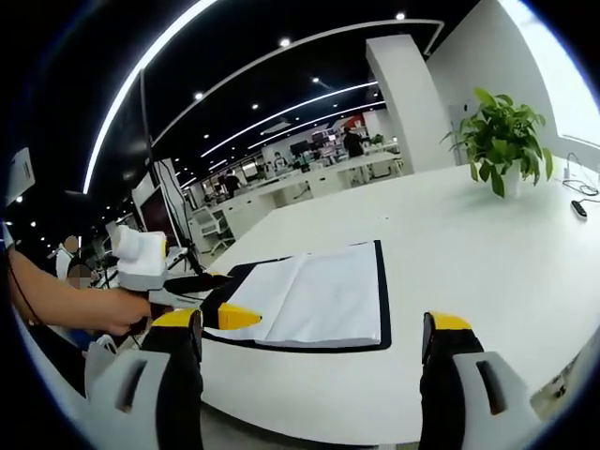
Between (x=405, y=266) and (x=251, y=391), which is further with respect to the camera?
(x=405, y=266)

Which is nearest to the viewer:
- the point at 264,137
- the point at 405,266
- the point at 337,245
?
the point at 405,266

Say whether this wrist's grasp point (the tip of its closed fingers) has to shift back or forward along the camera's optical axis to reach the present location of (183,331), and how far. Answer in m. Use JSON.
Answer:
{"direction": "back", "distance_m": 0.025}

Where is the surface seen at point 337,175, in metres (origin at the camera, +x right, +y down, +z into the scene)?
(0.362, -0.684, 2.427)

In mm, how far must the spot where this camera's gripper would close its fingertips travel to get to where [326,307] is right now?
212

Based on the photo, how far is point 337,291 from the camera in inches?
14.08

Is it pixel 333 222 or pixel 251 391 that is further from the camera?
pixel 333 222

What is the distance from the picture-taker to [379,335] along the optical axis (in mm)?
235

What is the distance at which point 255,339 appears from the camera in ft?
0.990

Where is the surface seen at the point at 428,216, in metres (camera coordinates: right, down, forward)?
(0.359, -0.041, 0.513)

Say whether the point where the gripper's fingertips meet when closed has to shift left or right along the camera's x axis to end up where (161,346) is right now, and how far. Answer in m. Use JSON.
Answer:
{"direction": "left", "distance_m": 0.094}

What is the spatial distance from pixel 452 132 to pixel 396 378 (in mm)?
760

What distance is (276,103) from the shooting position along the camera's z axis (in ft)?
13.469

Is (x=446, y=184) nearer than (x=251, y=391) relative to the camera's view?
No

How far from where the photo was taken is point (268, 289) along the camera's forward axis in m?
0.451

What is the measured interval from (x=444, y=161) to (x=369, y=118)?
4.094m

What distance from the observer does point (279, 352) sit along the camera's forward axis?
0.902ft

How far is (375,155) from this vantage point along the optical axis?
9.449 feet

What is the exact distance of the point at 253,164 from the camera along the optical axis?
5.570m

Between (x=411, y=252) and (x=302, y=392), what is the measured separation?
1.151 feet

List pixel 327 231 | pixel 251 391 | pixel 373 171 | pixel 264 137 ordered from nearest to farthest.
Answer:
pixel 251 391
pixel 327 231
pixel 373 171
pixel 264 137

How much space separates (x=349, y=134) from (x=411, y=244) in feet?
14.575

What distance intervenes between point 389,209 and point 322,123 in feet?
19.101

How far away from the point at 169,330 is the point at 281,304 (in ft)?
0.964

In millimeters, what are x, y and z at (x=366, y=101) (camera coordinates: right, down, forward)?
(1831, -4069, 5153)

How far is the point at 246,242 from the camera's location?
2.894 feet

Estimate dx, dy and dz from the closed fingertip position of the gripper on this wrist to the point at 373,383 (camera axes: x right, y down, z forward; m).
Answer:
(0.076, 0.126, 0.053)
